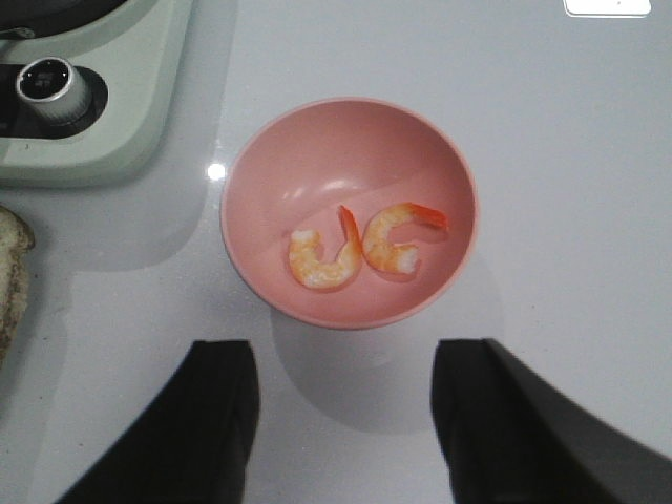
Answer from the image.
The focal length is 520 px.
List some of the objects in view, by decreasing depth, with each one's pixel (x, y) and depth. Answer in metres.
- pink bowl: [365, 155], 0.324 m
- orange shrimp: [380, 253], 0.311 m
- orange shrimp: [306, 267], 0.308 m

